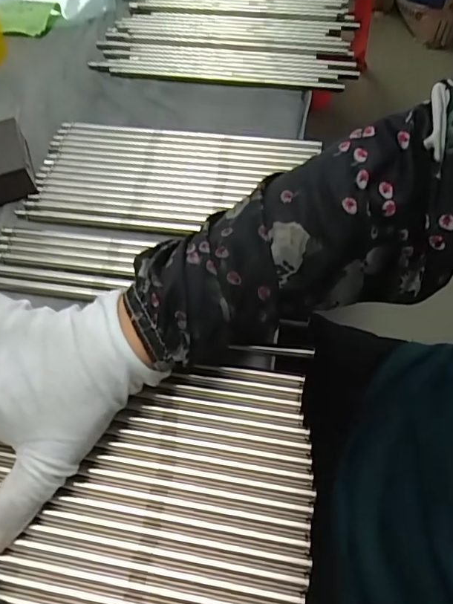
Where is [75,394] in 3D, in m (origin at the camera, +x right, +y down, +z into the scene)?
(-0.074, 0.045, 0.219)

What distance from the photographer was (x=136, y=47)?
19.10 inches

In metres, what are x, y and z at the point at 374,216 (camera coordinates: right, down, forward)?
(0.070, -0.041, 0.222)

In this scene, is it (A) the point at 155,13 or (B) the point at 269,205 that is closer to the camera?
(B) the point at 269,205

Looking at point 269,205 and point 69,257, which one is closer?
point 269,205

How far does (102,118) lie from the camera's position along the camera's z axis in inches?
16.74

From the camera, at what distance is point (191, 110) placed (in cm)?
43.2

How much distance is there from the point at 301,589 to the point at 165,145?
13.11 inches

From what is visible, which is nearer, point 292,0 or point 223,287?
point 223,287

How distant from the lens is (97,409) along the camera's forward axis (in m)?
0.223

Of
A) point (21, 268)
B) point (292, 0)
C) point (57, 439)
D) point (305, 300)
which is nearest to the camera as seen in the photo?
point (57, 439)

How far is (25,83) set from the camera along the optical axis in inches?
18.09

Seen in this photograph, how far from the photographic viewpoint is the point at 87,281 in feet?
1.020

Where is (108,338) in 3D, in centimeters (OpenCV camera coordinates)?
(-5.9, 1.8, 22.4)

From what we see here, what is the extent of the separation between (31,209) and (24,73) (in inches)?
8.25

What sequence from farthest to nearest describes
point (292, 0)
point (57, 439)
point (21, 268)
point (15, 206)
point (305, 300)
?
point (292, 0) > point (15, 206) > point (21, 268) > point (305, 300) > point (57, 439)

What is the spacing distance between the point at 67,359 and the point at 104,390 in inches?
0.96

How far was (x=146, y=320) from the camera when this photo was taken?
22.3cm

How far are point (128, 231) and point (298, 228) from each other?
159mm

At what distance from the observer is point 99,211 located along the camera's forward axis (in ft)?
1.147

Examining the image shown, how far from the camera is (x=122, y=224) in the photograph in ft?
1.120

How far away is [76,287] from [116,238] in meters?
0.050

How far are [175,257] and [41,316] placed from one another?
88 millimetres
